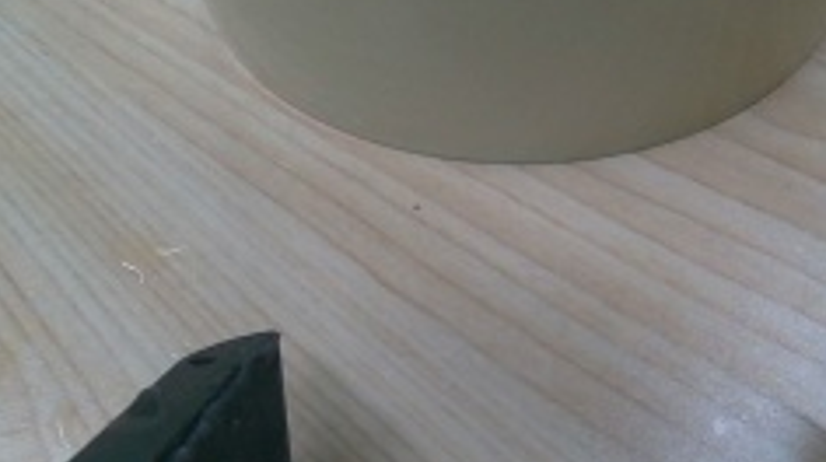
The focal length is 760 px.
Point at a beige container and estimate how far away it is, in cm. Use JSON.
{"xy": [491, 26], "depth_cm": 10.5}
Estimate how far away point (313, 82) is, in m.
0.126
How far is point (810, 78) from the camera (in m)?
0.139
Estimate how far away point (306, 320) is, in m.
0.115
